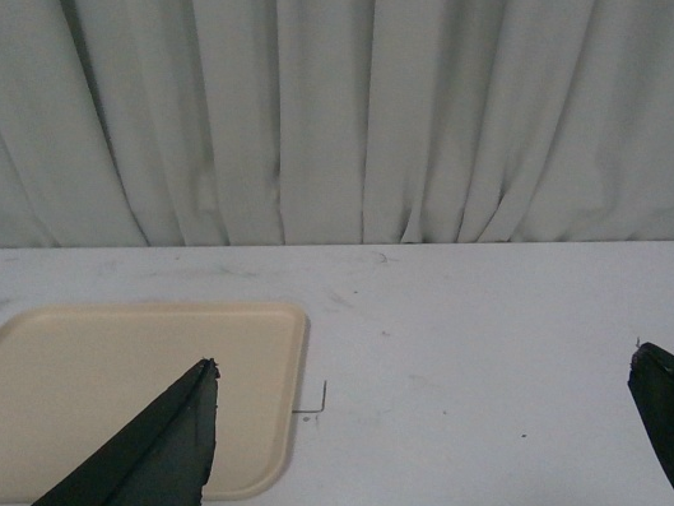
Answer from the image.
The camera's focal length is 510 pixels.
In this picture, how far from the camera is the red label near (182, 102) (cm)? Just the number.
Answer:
Not in the image.
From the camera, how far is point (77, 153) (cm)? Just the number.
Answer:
58.1
